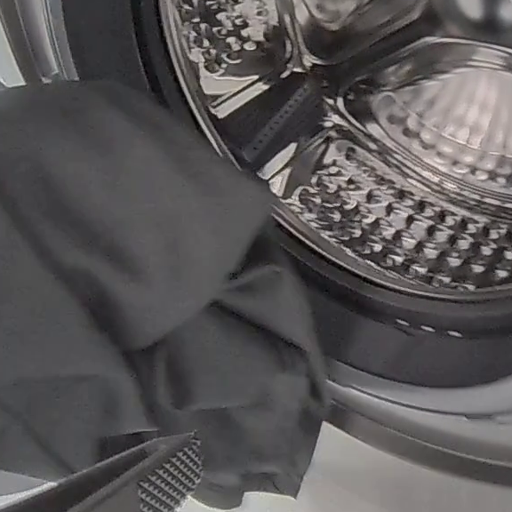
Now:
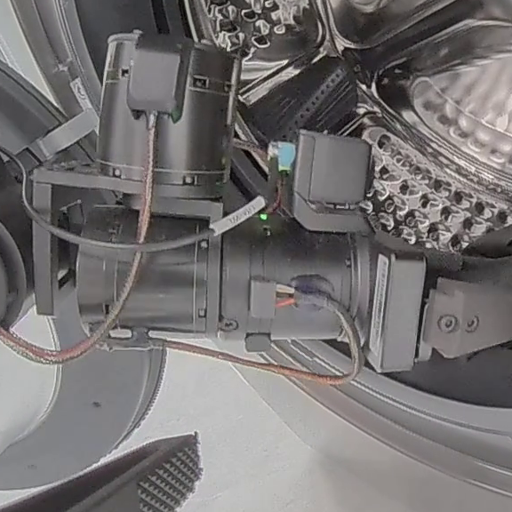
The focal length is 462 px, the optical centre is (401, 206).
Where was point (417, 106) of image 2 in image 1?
[382, 119]
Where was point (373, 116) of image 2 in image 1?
[340, 130]
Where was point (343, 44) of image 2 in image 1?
[311, 61]
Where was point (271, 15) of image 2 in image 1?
[242, 32]
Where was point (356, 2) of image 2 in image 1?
[323, 20]
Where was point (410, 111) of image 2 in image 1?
[375, 124]
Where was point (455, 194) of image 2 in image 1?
[418, 203]
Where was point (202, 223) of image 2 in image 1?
moved
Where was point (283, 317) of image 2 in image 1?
moved
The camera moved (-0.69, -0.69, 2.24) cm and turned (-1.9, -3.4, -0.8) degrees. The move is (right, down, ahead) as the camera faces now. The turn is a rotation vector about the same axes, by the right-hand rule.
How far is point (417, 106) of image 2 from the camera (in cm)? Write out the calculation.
In image 1: (382, 119)
Lens distortion: small
Without the rotation = (382, 119) rotated by (1.9, 3.4, 0.8) degrees = (411, 103)
Parallax in x = 411 - 417 = -6 px, too small to triangulate
Depth by eye ≈ 51.3 cm
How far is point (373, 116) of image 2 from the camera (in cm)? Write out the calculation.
In image 1: (340, 130)
Lens distortion: small
Without the rotation = (340, 130) rotated by (1.9, 3.4, 0.8) degrees = (369, 114)
Parallax in x = 369 - 373 = -4 px, too small to triangulate
Depth by eye ≈ 53.4 cm
